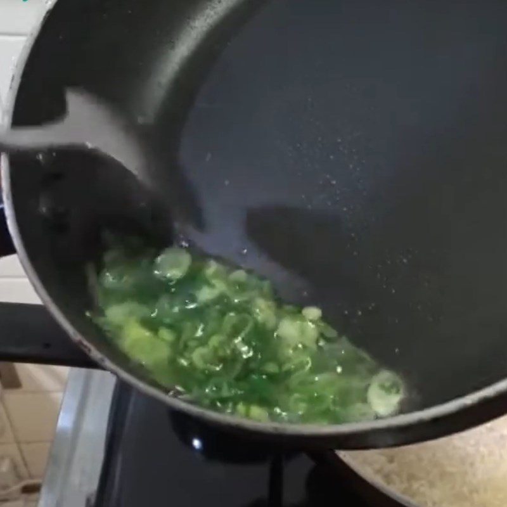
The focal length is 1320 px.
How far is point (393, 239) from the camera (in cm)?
52.5
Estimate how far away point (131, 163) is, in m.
0.531
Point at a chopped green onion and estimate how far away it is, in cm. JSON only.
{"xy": [172, 263], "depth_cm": 53.3}
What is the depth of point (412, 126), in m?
0.533
